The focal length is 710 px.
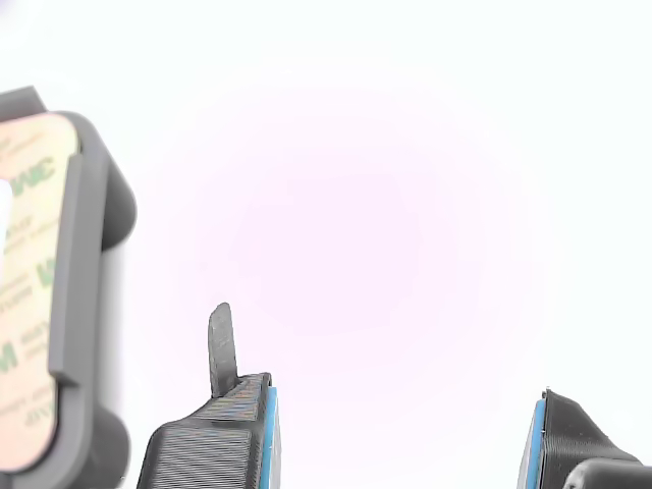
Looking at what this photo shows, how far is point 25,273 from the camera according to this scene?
258mm

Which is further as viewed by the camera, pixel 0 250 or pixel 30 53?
pixel 30 53

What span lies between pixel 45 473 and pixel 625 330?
0.820 ft

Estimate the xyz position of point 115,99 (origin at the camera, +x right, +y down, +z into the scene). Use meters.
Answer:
(-0.124, -0.090, 0.367)

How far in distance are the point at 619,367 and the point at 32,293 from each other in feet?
0.814

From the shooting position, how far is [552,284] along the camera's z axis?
301 mm

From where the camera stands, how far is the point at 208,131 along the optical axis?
35.2 centimetres

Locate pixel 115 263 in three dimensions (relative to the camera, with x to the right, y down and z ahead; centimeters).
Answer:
(-10.7, 0.1, 32.4)

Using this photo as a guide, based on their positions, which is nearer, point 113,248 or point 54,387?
point 54,387

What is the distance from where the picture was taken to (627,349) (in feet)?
0.935

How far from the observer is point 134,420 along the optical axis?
0.291 metres

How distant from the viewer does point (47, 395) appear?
0.235 m

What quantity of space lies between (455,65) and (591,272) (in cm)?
13.5

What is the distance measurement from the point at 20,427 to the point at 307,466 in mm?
117

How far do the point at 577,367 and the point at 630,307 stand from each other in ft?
0.136

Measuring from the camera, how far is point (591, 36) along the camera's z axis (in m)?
0.367

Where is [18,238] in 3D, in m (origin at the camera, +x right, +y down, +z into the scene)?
(-0.133, -0.009, 0.266)

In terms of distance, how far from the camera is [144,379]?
29.8 centimetres

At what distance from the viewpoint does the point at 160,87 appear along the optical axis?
36.8cm

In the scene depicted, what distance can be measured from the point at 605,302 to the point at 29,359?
0.804 ft
